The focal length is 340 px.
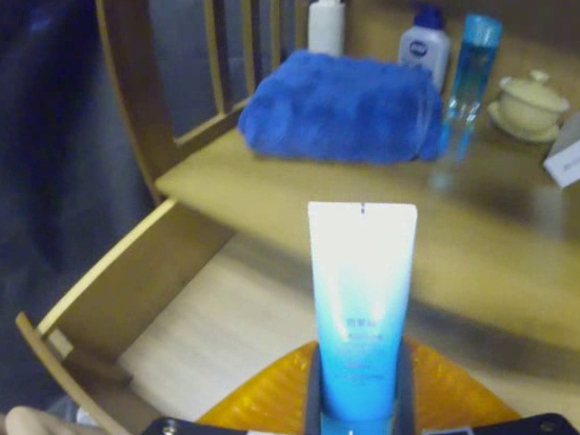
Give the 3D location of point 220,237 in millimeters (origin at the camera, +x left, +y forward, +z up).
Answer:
(77, 373, -25)

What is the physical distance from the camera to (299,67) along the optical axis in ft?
1.022

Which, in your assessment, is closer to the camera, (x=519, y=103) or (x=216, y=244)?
(x=519, y=103)

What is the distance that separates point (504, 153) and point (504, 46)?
181mm

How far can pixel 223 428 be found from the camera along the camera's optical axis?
72 mm

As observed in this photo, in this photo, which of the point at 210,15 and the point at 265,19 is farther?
the point at 265,19

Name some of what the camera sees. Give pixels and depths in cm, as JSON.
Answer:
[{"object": "white pump bottle", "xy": [325, 14], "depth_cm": 33.7}, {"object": "white-and-blue tube", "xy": [361, 295], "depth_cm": 11.2}, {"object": "small white bottle", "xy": [424, 44], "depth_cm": 33.4}, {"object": "pulled-out wooden drawer", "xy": [120, 295], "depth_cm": 27.7}, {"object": "lidded cream cup", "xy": [528, 103], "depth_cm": 26.4}, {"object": "folded blue towel", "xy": [341, 106], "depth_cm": 25.6}]

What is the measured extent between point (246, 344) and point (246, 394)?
0.215 m

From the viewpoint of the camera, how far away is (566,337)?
0.491 feet

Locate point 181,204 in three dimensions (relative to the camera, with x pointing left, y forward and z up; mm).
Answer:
(100, 304, 13)

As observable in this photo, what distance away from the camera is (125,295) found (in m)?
0.282

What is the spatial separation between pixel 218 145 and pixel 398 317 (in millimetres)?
266

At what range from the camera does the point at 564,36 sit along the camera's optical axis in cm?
25.5

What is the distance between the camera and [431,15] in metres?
0.306

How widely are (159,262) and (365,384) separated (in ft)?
0.803

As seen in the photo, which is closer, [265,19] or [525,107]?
[525,107]

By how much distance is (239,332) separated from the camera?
309mm

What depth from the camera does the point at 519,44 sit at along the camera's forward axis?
30.3cm
